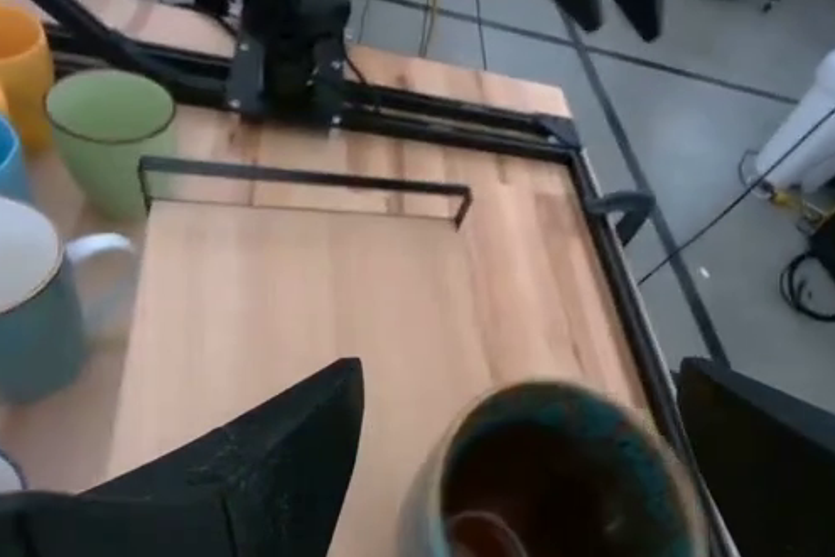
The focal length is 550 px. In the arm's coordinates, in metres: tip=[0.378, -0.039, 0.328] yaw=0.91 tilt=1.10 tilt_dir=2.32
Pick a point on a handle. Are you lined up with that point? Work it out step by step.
Handle: pixel (93, 245)
Spot straight below the gripper: (431, 510)
Offset right in the picture ≈ -0.201 m
Offset up in the picture ≈ 0.190 m
Picture right, in the arm's axes = (cos(yaw), sin(yaw)) = (cos(0.91), sin(0.91)) = (0.614, 0.790)
Picture up, in the arm's axes = (-sin(yaw), cos(yaw)) = (-0.790, 0.614)
Move = offset right · picture right + offset up · picture up = -0.201 · (0.614, 0.790) + 0.190 · (-0.790, 0.614) = (-0.274, -0.042) m
New position = tip + move = (0.378, -0.039) + (-0.274, -0.042) = (0.104, -0.081) m
Length of the move = √((-0.274)² + (-0.042)²) = 0.277 m
Lined up (within 0.02 m)? 0.277 ≥ 0.02, so no
